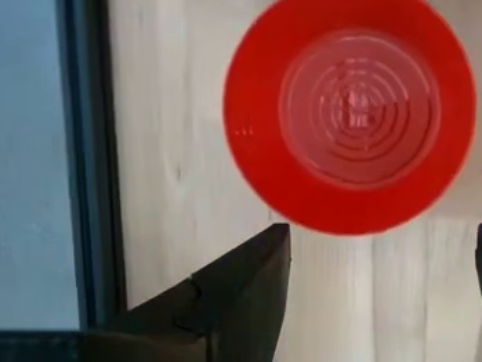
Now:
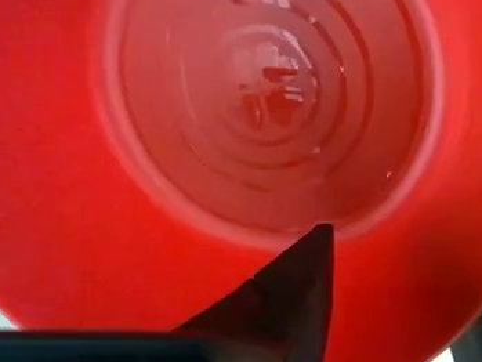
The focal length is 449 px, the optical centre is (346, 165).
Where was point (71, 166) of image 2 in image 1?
[262, 135]
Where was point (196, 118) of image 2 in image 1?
[319, 128]
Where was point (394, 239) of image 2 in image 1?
[398, 197]
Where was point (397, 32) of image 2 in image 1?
[417, 112]
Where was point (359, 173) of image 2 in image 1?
[388, 168]
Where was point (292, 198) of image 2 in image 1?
[353, 174]
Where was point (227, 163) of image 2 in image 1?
[327, 152]
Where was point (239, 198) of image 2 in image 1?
[328, 169]
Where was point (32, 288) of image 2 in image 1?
[246, 178]
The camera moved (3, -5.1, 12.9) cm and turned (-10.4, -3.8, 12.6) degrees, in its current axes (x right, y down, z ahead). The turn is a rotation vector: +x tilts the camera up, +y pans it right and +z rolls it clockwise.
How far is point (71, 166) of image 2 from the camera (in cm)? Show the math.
Match in image 1: (262, 135)
Lens distortion: small
Without the rotation = (262, 135) rotated by (10.4, 3.8, -12.6) degrees = (277, 69)
Shift in x = 277 - 71 = 206 px
Pixels from centre = 277 - 346 = -69 px
Depth = (focal length * move right - pixels from centre * move ahead) / shift = (449 * 3 - (-69) * 12.9) / 206 = (1347 - (-890.1)) / 206 = 2237.1 / 206 = 10.9 cm
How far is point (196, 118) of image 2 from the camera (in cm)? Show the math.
Match in image 1: (319, 128)
Lens distortion: small
Without the rotation = (319, 128) rotated by (10.4, 3.8, -12.6) degrees = (332, 48)
Shift in x = 332 - 196 = 136 px
Pixels from centre = 332 - 346 = -14 px
Depth = (focal length * move right - pixels from centre * move ahead) / shift = (449 * 3 - (-14) * 12.9) / 136 = (1347 - (-180.6)) / 136 = 1527.6 / 136 = 11.2 cm
